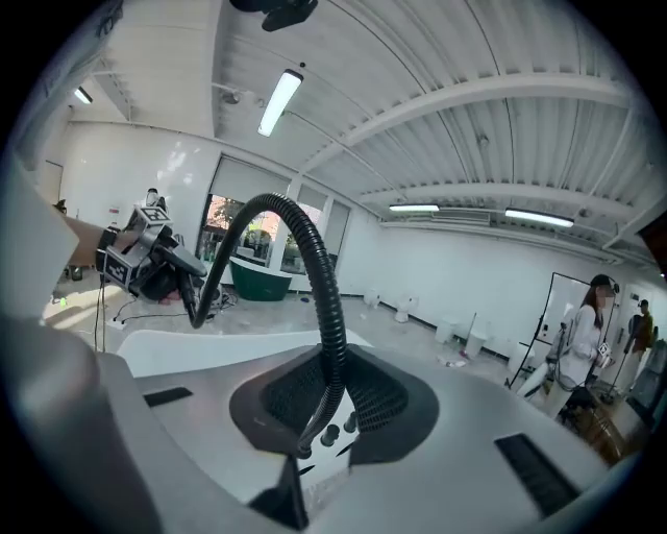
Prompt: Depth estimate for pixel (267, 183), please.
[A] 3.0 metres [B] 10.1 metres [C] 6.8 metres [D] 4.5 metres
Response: [A] 3.0 metres

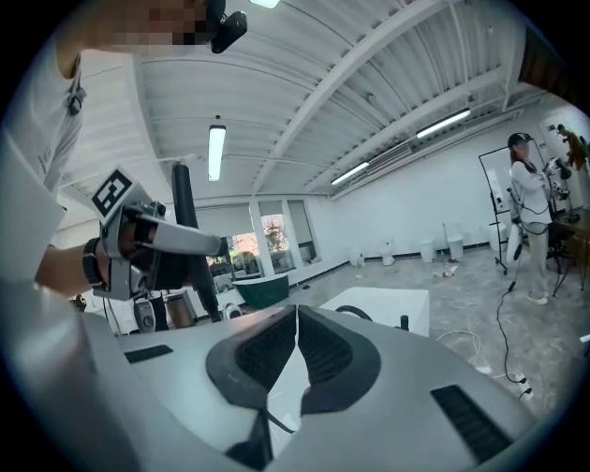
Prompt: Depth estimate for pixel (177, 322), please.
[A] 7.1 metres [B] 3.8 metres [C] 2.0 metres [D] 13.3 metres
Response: [C] 2.0 metres

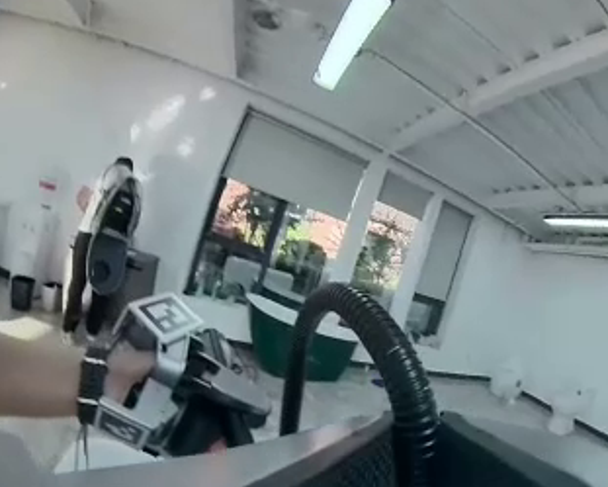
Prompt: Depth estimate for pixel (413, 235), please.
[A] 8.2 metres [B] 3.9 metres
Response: [B] 3.9 metres

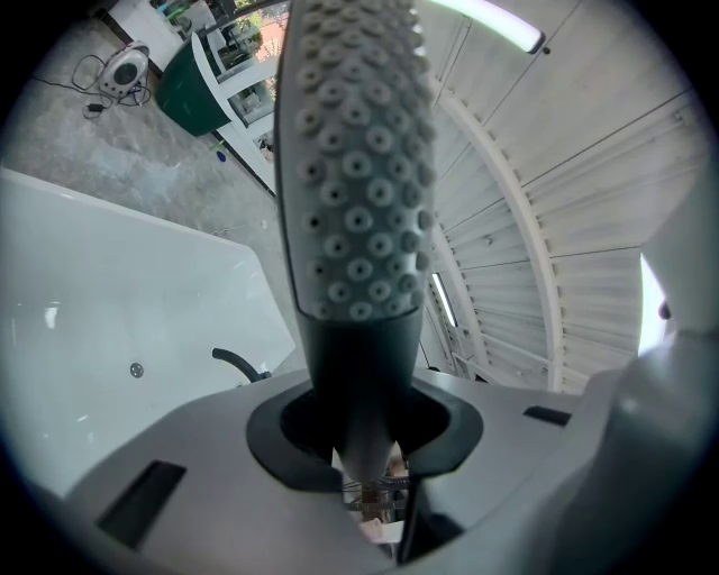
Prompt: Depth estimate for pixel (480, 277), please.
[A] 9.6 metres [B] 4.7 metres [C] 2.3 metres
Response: [C] 2.3 metres

